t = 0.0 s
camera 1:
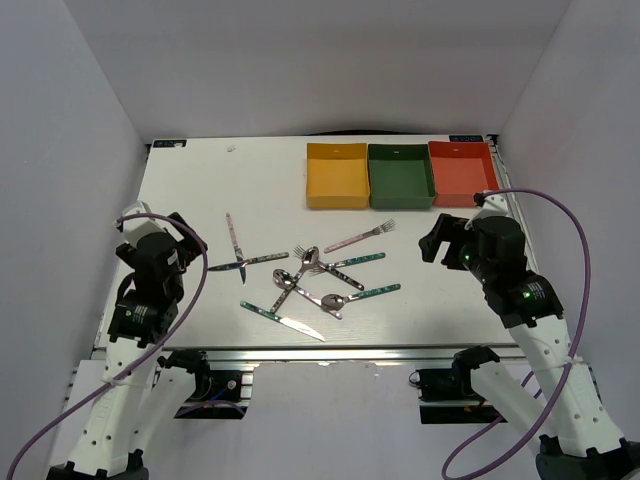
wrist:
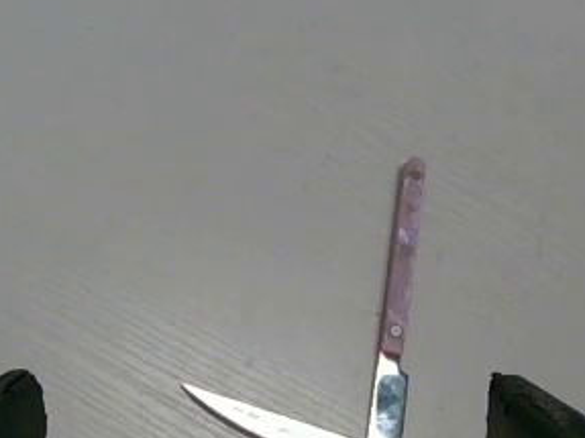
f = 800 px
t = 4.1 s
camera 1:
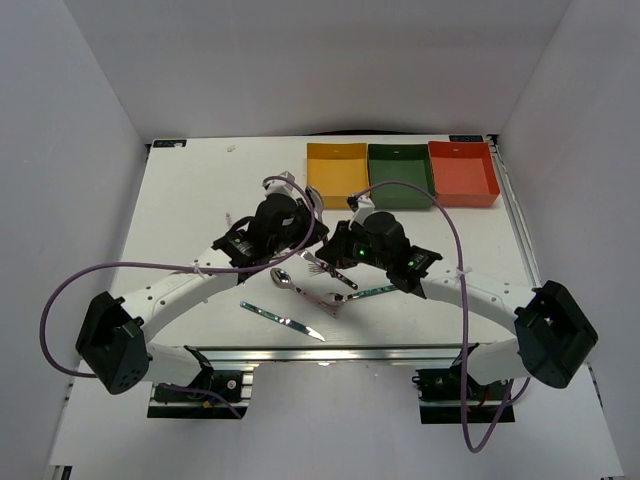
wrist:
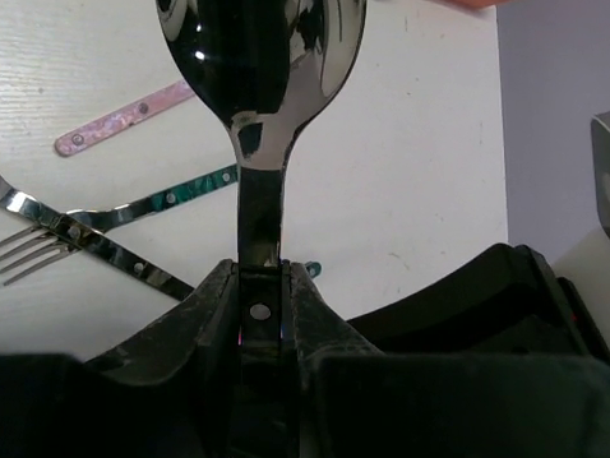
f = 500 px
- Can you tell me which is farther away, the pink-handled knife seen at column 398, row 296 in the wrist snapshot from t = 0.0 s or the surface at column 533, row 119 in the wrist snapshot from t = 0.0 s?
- The surface at column 533, row 119 in the wrist snapshot from t = 0.0 s
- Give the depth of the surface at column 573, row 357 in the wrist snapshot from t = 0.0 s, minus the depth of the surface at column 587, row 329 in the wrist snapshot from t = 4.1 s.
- 294 mm
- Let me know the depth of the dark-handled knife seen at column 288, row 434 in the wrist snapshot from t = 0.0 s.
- 382 mm
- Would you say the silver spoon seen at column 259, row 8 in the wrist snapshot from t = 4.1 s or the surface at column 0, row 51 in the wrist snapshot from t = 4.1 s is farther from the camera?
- The surface at column 0, row 51 in the wrist snapshot from t = 4.1 s
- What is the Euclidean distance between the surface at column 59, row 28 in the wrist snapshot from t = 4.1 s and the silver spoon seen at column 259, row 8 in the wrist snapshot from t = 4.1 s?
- 229 mm
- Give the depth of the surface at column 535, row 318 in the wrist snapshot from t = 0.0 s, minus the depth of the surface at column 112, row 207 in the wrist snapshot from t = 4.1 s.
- 139 mm
